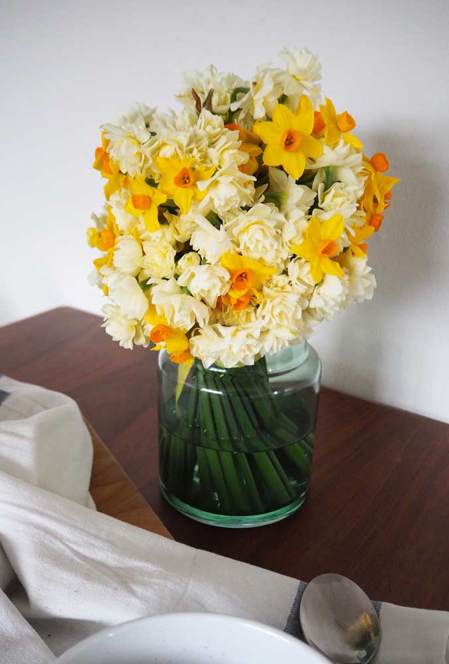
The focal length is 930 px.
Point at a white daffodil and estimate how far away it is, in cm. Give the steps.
Pixel: (226, 344)
Edges: (190, 346), (260, 342)
Size in pixels = √((260 − 190)² + (346 − 342)²) = 70 px
Actual size ≈ 4.9 cm
Distance = focal length × actual size ÷ size in pixels = 930 × 4.9 ÷ 70 = 65.1 cm
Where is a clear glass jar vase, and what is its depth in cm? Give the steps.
Pixel: (239, 437)
Edges: (190, 516), (303, 342)
Size in pixels = √((303 − 190)² + (516 − 342)²) = 207 px
Actual size ≈ 16.6 cm
Distance = focal length × actual size ÷ size in pixels = 930 × 16.6 ÷ 207 = 74.6 cm
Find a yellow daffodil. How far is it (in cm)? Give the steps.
Pixel: (289, 139)
Edges: (286, 106), (295, 179)
Size in pixels = √((295 − 286)² + (179 − 106)²) = 74 px
Actual size ≈ 5.1 cm
Distance = focal length × actual size ÷ size in pixels = 930 × 5.1 ÷ 74 = 64.1 cm
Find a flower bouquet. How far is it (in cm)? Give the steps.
Pixel: (236, 271)
Edges: (223, 523), (263, 65)
Size in pixels = √((263 − 223)² + (523 − 65)²) = 460 px
Actual size ≈ 32.8 cm
Distance = focal length × actual size ÷ size in pixels = 930 × 32.8 ÷ 460 = 66.3 cm
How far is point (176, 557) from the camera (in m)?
0.640
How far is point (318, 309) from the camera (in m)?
0.671
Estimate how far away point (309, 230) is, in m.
0.635
